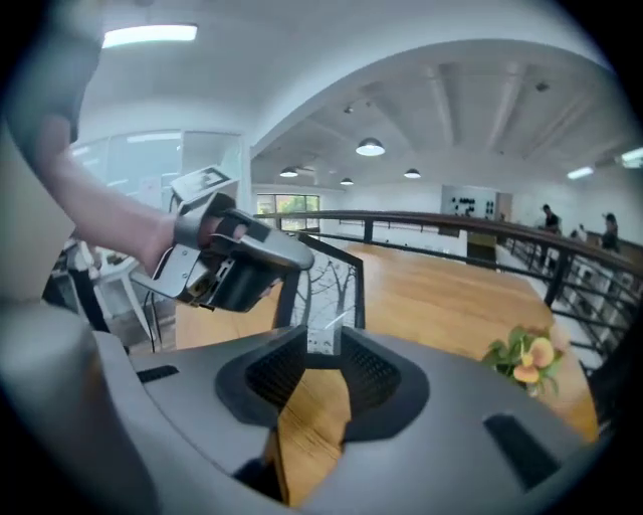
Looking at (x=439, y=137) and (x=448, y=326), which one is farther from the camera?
(x=439, y=137)

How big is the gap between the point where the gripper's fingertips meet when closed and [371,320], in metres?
0.263

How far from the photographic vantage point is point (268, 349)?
0.228ft

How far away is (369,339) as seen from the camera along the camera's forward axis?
0.267 feet

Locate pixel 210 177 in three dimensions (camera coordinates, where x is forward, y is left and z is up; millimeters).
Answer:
(140, 132, 87)

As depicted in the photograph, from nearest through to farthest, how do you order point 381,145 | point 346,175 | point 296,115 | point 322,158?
point 296,115 < point 381,145 < point 322,158 < point 346,175

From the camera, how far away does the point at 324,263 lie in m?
0.177

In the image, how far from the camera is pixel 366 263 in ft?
2.184

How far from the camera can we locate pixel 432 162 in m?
4.132

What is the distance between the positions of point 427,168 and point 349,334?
6.460m

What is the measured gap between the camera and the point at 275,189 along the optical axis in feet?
16.553

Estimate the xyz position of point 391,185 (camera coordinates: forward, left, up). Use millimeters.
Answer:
(5575, -2711, 2750)

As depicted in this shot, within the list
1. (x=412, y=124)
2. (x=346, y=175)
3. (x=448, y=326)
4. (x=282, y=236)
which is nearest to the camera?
(x=282, y=236)

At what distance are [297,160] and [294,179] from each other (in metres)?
0.682

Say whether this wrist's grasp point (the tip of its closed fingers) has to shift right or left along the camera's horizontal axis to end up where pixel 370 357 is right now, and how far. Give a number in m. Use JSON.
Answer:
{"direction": "right", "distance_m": 0.031}

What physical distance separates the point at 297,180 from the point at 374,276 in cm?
548.9

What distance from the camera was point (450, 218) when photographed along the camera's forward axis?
0.687 m

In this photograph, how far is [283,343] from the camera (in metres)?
0.078

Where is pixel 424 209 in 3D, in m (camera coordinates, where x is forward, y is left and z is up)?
(5.146, -3.874, 1.688)

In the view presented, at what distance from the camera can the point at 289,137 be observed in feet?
12.013

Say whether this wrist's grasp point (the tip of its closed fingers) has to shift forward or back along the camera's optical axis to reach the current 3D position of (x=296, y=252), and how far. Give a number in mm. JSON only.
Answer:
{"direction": "forward", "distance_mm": 43}

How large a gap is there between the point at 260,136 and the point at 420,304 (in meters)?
2.708

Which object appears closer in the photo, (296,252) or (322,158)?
(296,252)

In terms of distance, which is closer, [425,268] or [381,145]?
[425,268]

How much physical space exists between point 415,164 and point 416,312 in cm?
621.2

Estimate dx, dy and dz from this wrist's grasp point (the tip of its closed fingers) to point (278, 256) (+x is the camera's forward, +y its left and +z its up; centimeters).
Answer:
(3.5, 3.7, 4.9)

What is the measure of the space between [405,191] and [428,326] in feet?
21.086
